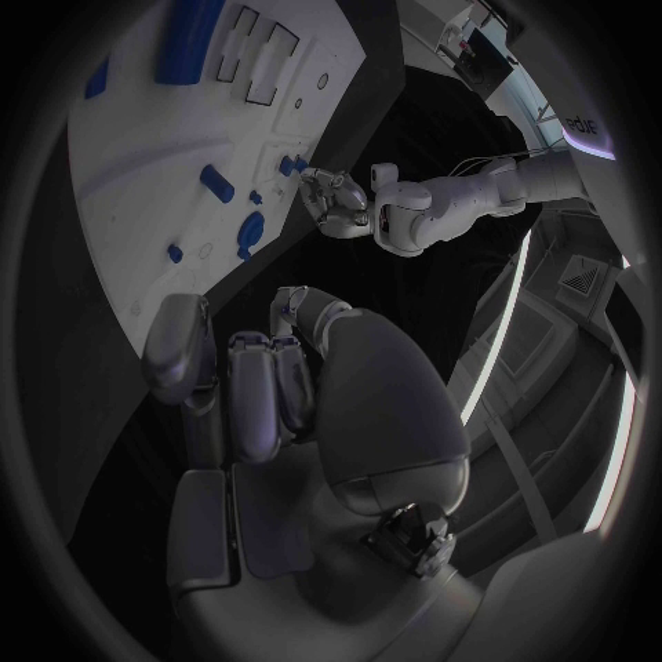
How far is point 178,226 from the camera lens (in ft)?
0.46

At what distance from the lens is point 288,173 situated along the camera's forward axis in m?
0.25

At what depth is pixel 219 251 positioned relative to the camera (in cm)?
26.1

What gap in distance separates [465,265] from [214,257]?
3.902 feet

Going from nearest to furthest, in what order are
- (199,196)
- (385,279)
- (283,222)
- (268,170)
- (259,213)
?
(199,196), (268,170), (259,213), (283,222), (385,279)

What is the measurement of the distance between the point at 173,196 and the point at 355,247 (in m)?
0.73

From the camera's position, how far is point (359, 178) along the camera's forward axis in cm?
67.8

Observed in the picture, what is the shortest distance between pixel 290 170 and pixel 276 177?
0.03 meters

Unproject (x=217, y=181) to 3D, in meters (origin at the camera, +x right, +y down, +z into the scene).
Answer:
(-0.099, -0.108, 0.131)

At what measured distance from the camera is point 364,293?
798mm

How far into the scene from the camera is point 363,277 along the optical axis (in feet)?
2.59

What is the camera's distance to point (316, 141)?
278mm

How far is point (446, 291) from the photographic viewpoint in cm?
87.8

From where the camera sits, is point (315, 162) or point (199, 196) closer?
point (199, 196)

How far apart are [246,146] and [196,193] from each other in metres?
0.08

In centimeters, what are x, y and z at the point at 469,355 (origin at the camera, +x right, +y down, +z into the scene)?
(217.2, 30.0, 231.3)

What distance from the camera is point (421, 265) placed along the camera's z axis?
0.81 m

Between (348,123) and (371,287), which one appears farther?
(371,287)

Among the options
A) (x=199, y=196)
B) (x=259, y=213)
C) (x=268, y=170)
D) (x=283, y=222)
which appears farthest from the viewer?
(x=283, y=222)

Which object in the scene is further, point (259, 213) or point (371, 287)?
point (371, 287)

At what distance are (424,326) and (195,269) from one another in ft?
3.08

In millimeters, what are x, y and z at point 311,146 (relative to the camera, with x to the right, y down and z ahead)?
(-28, -272, 279)

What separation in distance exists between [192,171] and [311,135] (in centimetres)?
22.3
